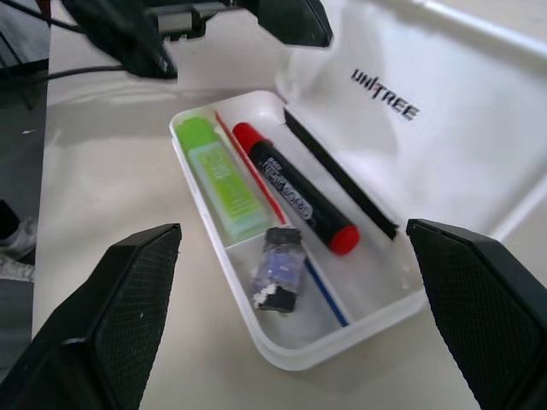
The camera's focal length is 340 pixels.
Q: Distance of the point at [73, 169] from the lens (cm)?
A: 27.1 centimeters
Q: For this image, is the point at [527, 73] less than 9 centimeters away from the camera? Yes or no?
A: no
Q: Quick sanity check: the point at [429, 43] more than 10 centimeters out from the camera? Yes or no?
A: yes
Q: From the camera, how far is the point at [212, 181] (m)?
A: 0.201 meters
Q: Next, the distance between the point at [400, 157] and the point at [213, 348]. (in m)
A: 0.130 meters
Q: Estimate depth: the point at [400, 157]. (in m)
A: 0.170 meters
